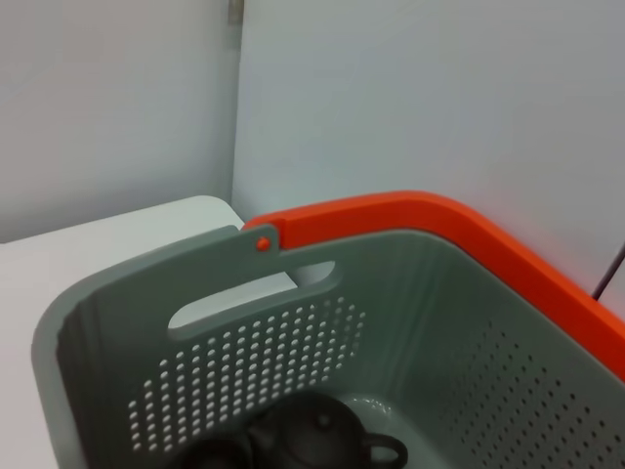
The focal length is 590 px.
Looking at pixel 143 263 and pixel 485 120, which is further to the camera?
pixel 485 120

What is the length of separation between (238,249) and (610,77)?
20.9 centimetres

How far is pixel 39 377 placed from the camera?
0.770ft

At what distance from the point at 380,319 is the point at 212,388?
125mm

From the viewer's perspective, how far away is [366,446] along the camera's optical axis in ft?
1.340

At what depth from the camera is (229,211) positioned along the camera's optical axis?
64.9 centimetres

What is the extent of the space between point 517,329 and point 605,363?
5.1 cm

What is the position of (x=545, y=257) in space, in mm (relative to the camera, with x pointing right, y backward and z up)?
(134, -352, -13)

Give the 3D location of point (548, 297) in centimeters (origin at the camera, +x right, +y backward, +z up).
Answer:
(12.7, -32.8, -3.4)

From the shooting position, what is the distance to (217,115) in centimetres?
62.6

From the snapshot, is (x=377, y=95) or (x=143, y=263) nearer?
(x=143, y=263)

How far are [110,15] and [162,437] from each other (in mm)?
348

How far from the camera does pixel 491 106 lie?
359 millimetres

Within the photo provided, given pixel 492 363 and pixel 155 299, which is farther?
pixel 492 363

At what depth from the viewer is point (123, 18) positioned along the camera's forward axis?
0.513 meters

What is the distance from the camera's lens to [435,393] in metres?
0.434

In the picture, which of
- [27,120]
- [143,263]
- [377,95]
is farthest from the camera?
[27,120]

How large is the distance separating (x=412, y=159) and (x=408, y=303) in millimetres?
103

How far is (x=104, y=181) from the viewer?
0.605m

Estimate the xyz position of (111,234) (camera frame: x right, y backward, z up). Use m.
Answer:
(-0.204, -0.586, 0.002)

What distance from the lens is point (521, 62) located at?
0.335m

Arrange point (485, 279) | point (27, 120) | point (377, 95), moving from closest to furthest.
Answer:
1. point (485, 279)
2. point (377, 95)
3. point (27, 120)

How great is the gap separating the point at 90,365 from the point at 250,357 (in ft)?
0.380
